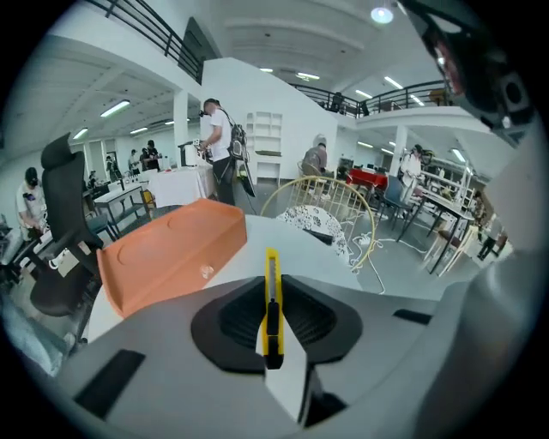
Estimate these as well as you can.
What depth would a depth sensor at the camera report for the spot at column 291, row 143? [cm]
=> 325 centimeters
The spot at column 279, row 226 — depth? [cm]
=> 34 centimeters
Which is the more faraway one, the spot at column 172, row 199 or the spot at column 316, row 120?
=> The spot at column 316, row 120
